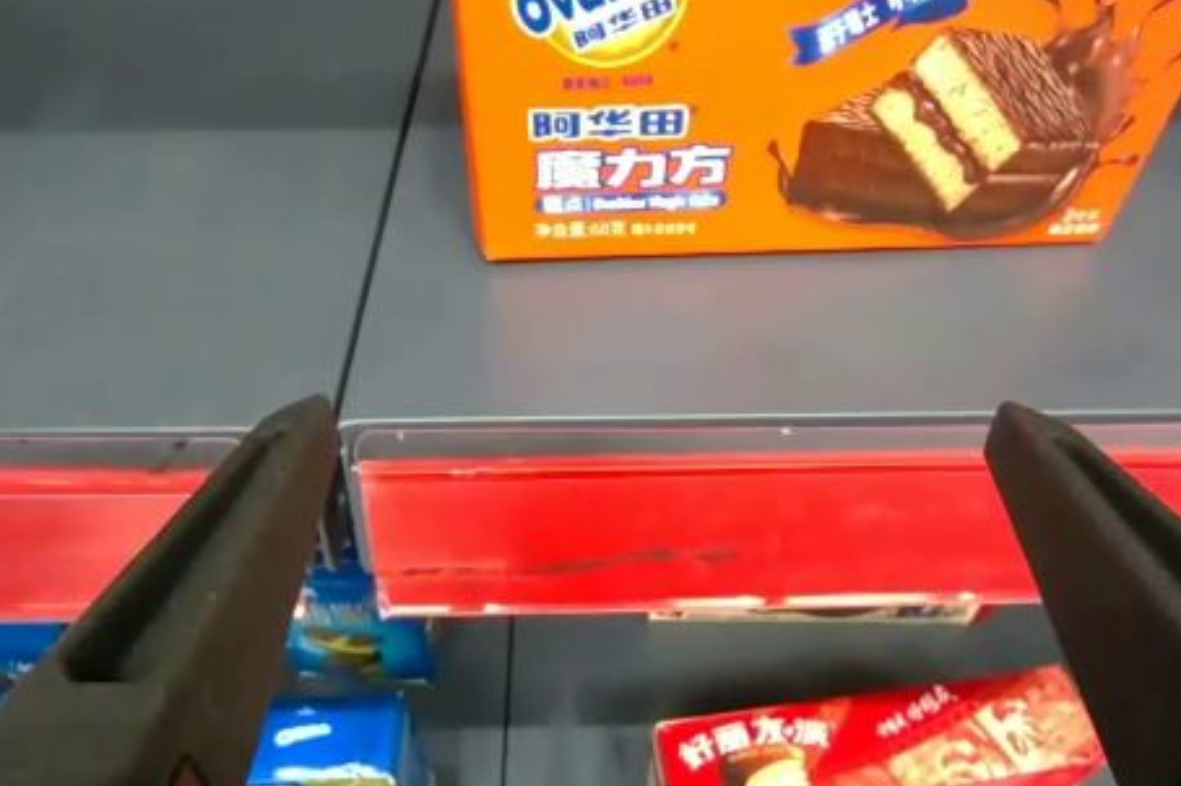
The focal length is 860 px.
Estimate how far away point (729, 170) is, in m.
0.222
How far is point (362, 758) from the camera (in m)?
0.443
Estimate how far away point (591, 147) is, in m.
0.215
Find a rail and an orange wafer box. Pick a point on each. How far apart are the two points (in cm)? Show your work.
Rail: at (820, 519), depth ≈ 20.8 cm
Orange wafer box: at (820, 115), depth ≈ 21.3 cm
Offset across the image ≈ 10.0 cm
Depth offset = 21.3 - 20.8 = 0.5 cm
Straight-line distance = sqrt(offset across the image^2 + depth offset^2) = sqrt(10.0^2 + 0.5^2) = 10.0 cm
